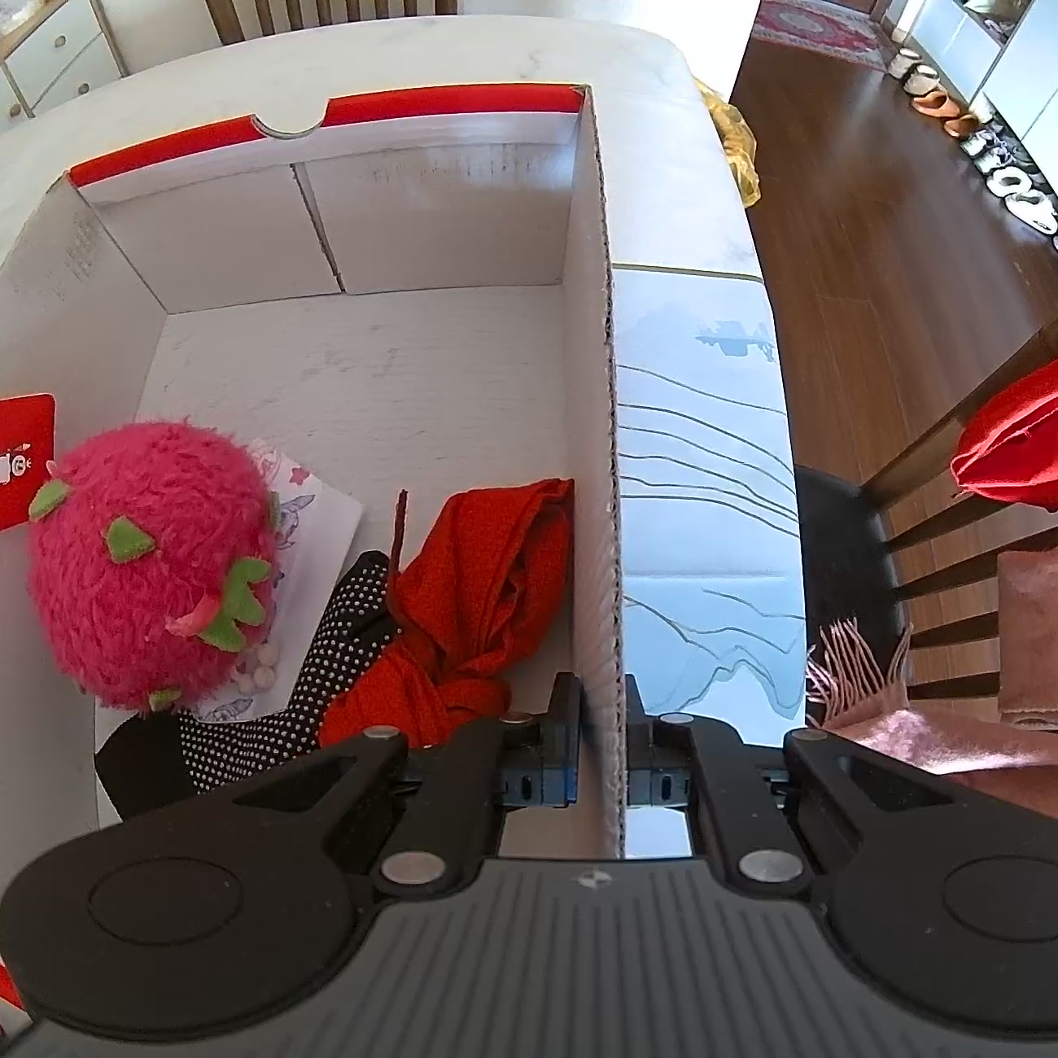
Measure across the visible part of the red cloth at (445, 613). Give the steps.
True size ≈ 4.7 cm
Endpoints: (389, 585), (528, 654)
Size in pixels = √((528 − 389)² + (654 − 585)²) = 155 px
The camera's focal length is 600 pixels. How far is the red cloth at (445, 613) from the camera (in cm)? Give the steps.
Depth = focal length × true size / size in pixels = 600 × 4.7 / 155 = 18.2 cm
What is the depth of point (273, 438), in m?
0.20
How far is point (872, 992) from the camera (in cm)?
3.9
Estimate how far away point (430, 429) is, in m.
0.21
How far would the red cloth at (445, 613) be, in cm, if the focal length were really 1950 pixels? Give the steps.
Depth = focal length × true size / size in pixels = 1950 × 4.7 / 155 = 59.1 cm
